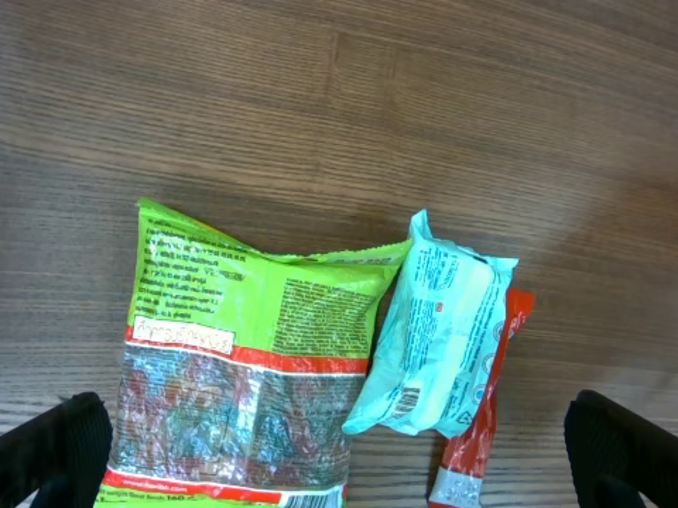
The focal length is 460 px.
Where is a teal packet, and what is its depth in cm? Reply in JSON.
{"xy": [421, 394], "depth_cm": 24.8}
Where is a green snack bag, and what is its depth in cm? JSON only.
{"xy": [249, 329], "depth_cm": 23.0}
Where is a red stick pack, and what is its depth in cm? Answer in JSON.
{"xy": [462, 470], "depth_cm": 28.3}
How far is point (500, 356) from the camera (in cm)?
28.2
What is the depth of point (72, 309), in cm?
23.4
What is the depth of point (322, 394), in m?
0.241
